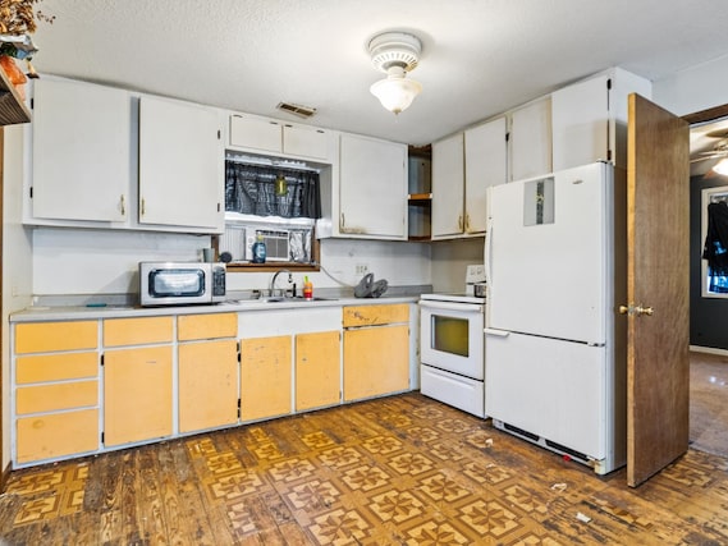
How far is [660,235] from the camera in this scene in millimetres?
2266

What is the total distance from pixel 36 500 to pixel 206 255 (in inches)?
68.0

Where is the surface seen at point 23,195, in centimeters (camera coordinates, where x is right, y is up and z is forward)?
(-208, 48, 265)

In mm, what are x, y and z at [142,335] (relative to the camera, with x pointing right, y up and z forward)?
(-1396, -397, 2702)

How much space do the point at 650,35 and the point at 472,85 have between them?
3.34 ft

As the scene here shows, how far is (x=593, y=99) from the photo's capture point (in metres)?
2.58

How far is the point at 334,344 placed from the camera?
340 cm

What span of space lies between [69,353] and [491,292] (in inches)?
106

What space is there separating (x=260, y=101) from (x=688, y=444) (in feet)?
12.4

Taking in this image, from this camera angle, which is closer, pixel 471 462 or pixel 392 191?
pixel 471 462

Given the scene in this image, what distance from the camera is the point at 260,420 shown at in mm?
3106

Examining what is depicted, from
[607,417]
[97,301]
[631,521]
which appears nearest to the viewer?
[631,521]

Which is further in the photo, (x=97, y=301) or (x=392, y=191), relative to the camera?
(x=392, y=191)

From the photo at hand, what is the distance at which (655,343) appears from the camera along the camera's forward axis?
7.30 ft

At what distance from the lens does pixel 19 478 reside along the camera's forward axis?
2.33 meters

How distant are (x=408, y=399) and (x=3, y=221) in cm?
298

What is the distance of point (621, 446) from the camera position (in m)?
2.33

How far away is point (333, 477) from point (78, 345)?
5.53 feet

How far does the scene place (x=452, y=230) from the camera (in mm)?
3740

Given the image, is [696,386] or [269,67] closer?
[269,67]

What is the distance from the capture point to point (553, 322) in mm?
2480

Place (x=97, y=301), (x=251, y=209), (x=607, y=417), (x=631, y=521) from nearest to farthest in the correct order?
1. (x=631, y=521)
2. (x=607, y=417)
3. (x=97, y=301)
4. (x=251, y=209)

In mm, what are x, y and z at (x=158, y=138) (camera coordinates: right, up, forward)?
(-1439, 944, 2989)
